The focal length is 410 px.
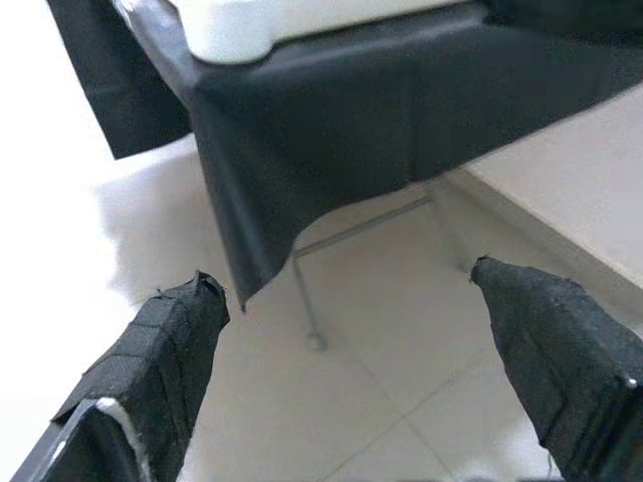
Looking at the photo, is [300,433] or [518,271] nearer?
[518,271]

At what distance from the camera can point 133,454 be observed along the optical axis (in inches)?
2.49

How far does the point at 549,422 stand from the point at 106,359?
0.259ft

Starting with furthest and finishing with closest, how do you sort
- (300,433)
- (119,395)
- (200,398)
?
(300,433) > (200,398) > (119,395)

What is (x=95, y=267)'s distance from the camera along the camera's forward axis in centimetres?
99.3

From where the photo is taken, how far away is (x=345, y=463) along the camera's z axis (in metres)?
0.761

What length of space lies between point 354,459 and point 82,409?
32.04 inches

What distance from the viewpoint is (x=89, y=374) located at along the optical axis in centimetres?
6.4

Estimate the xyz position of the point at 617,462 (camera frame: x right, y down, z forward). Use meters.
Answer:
(0.046, 0.035, 0.063)

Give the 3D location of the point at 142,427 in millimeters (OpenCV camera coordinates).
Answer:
(-28, 29, 63)

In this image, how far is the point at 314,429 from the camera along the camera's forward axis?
79.3 cm

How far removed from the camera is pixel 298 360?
873mm

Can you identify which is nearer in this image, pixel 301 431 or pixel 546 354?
pixel 546 354

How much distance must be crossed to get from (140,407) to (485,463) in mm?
893

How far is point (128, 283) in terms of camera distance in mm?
969

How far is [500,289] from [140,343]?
7.5 centimetres

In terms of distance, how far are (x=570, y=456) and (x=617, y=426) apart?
13mm

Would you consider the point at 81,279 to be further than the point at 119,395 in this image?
Yes

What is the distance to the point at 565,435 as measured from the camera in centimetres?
7.1

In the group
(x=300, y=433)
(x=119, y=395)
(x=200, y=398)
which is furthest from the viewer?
(x=300, y=433)

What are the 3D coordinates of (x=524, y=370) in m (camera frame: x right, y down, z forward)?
(0.041, 0.026, 0.081)

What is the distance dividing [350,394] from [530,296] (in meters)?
0.817

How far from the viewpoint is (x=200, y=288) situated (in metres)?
0.090
